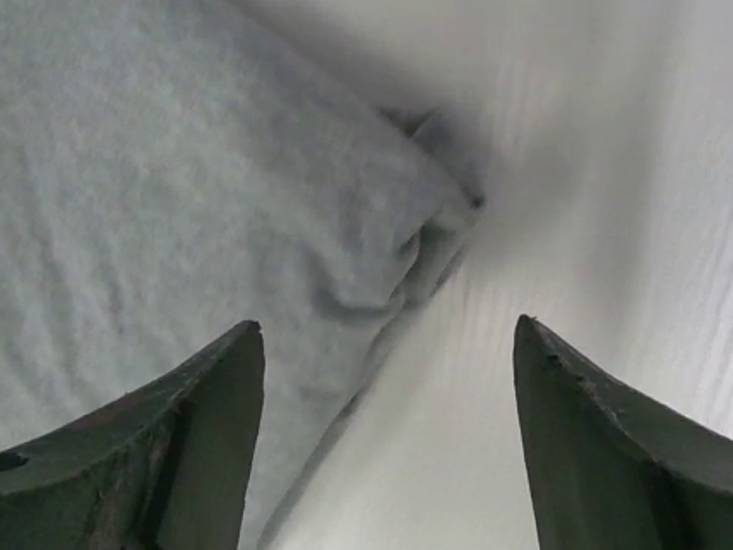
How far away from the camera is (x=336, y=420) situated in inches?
9.75

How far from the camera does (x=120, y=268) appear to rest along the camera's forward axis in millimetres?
246

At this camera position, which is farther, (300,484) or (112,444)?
(300,484)

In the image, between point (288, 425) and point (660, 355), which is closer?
point (660, 355)

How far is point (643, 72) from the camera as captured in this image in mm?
177

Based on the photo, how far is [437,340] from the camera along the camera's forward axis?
22.2 cm

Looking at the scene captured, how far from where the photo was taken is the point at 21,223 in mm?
260

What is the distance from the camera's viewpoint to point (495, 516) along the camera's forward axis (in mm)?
231

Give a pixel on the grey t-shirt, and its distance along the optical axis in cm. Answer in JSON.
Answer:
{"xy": [117, 168], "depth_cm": 23.7}

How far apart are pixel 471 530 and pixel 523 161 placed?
130mm

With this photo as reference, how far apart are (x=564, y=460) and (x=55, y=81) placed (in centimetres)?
21.6

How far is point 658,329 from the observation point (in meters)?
0.193

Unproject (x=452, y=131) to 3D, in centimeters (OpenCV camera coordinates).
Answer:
(2.6, -4.4, 20.2)

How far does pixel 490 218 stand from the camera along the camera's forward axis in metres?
0.204

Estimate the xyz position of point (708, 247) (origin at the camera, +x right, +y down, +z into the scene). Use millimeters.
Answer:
(96, -8, 181)

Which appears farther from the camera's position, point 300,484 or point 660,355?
point 300,484

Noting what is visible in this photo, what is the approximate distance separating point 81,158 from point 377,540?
6.91 inches
